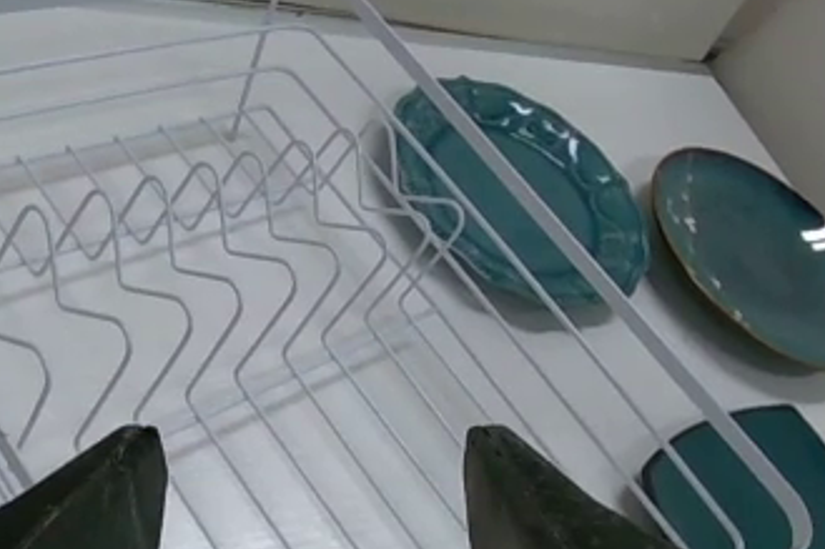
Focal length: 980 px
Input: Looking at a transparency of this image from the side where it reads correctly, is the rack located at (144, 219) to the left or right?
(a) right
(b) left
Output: b
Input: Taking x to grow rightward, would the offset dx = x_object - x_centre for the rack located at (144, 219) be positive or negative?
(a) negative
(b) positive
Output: a
